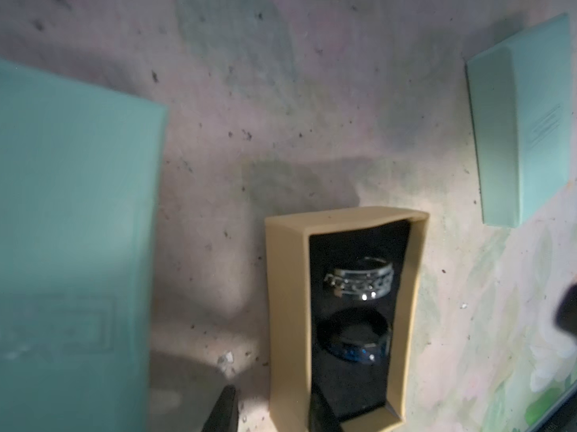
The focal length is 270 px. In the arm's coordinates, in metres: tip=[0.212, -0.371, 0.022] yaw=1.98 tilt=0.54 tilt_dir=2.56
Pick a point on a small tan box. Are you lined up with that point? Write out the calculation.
Small tan box: pixel (288, 311)
Where the gripper would land: (270, 388)
Gap right in the image ≈ 0.003 m
Gap up in the image ≈ 0.030 m
Image right, in the arm's axes = (cos(yaw), sin(yaw)) = (cos(1.98), sin(1.98)) = (-0.398, 0.917)
Image up, in the arm's axes = (-sin(yaw), cos(yaw)) = (-0.917, -0.398)
Move = gap right × image right + gap up × image up = 0.003 × (-0.398, 0.917) + 0.030 × (-0.917, -0.398) = (-0.029, -0.009) m
New position = tip + move = (0.212, -0.371) + (-0.029, -0.009) = (0.183, -0.380) m
Distance to move = √((-0.029)² + (-0.009)²) = 0.030 m
Lined up (within 0.02 m)? 0.030 ≥ 0.02, so no
